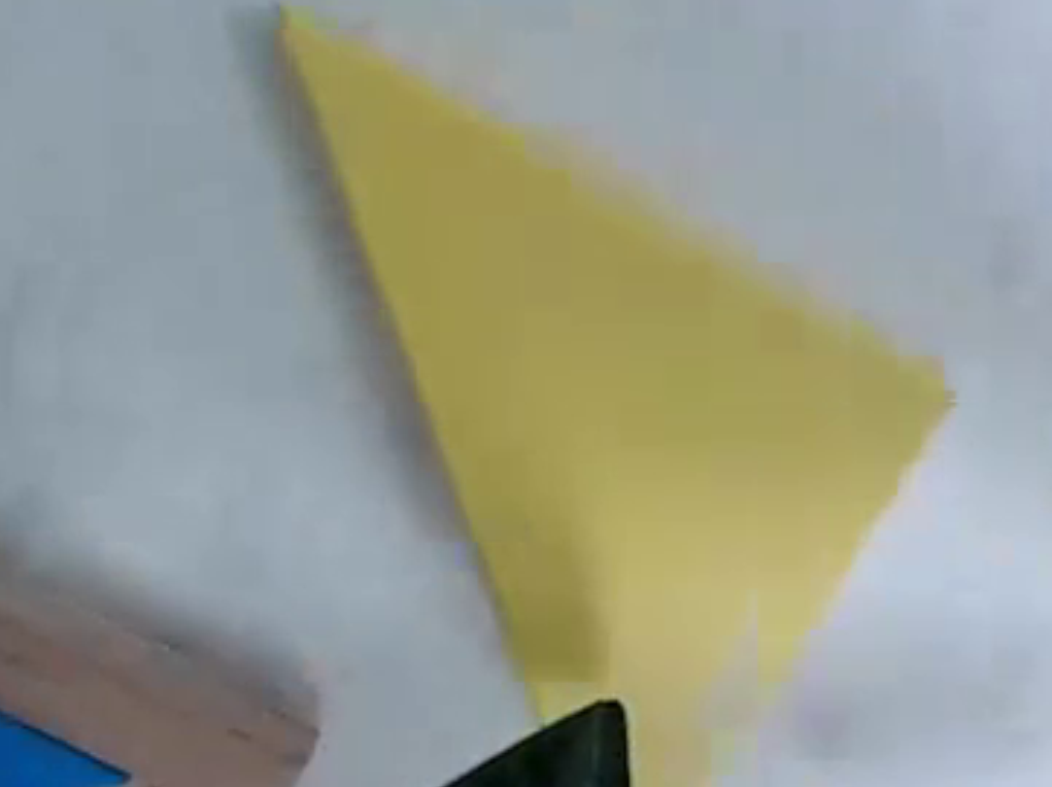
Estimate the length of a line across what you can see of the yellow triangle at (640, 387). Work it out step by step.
Physical size ~ 4.2 cm
Edge pixels: (443, 463), (841, 312)
Apparent size = sqrt((841 - 443)**2 + (463 - 312)**2) = 426 px
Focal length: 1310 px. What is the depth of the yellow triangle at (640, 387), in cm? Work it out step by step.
Distance from the camera = focal length * physical size / apparent size = 1310 * 4.2 / 426 = 12.9 cm
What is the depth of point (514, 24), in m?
0.12
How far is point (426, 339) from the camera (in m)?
0.13
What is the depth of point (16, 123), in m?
0.12
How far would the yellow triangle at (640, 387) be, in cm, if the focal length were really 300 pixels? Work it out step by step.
Distance from the camera = focal length * physical size / apparent size = 300 * 4.2 / 426 = 3.0 cm
